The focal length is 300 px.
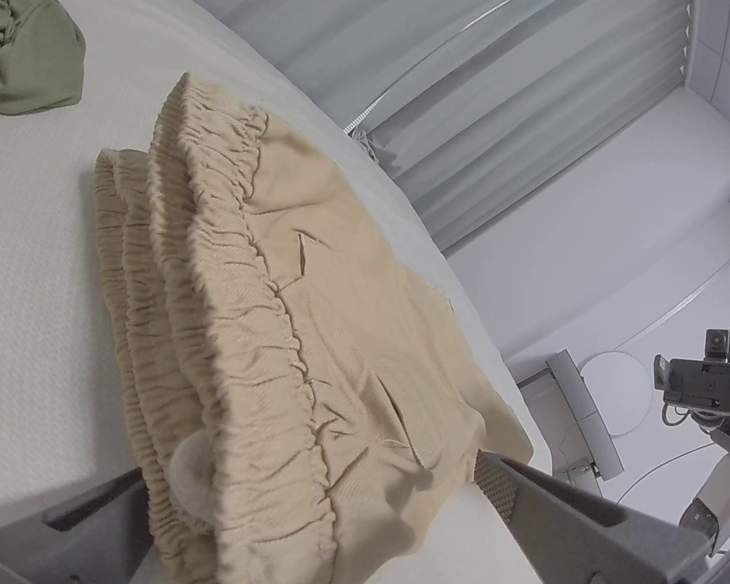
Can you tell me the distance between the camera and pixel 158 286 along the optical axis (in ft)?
0.23

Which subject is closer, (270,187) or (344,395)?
(344,395)

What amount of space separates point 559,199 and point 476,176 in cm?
74.8

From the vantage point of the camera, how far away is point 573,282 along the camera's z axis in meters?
1.87

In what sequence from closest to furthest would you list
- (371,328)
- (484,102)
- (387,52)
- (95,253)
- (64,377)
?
(64,377)
(95,253)
(371,328)
(387,52)
(484,102)

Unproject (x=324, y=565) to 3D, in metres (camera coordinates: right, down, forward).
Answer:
(-0.008, 0.062, 0.052)

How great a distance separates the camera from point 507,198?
6.388 ft

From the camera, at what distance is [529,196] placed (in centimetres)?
201.3

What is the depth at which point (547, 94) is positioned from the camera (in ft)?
4.40

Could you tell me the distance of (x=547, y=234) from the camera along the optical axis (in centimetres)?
194.3

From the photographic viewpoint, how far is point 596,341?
6.662 feet

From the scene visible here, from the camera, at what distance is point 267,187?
10.3 centimetres

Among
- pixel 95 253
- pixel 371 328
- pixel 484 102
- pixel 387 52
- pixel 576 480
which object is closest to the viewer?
pixel 95 253

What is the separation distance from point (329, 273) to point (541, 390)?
2.64m

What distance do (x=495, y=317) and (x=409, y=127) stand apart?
1.40 meters

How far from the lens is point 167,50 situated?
22.1 centimetres

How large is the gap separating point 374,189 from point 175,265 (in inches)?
27.98

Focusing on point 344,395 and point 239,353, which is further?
point 344,395

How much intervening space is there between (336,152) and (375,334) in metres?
0.53

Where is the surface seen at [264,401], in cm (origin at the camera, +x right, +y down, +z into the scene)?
(-2.1, 2.3, 5.8)

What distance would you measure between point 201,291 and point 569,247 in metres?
2.34

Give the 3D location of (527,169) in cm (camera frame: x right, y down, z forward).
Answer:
(106.3, -79.6, 178.8)
